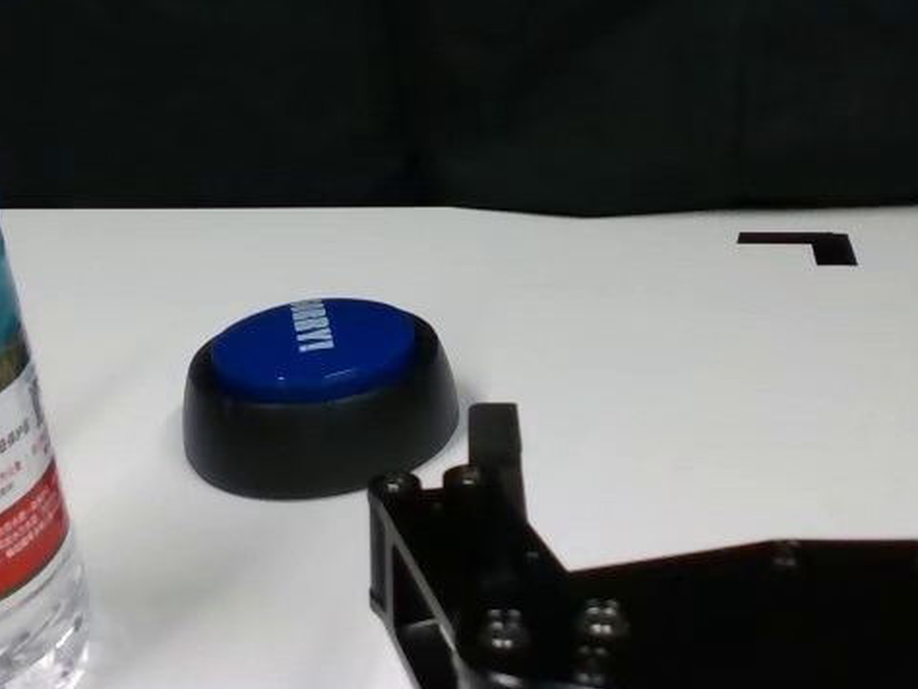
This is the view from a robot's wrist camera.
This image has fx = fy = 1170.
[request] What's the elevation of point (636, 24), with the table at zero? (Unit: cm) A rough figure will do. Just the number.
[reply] 9
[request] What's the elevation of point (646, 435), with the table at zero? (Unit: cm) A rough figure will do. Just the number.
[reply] 0
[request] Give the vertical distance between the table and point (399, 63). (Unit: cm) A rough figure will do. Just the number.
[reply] 7
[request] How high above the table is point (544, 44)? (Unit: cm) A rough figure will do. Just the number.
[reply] 8
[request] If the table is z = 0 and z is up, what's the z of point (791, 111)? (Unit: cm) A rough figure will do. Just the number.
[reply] 5
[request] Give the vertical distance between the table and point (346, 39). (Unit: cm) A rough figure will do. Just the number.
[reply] 9
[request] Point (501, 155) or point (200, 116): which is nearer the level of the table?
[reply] point (501, 155)
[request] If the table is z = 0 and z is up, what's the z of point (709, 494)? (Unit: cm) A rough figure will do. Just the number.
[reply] 0
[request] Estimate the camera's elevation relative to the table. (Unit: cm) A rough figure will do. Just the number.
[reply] 18
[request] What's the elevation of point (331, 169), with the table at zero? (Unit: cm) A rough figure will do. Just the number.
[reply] 2
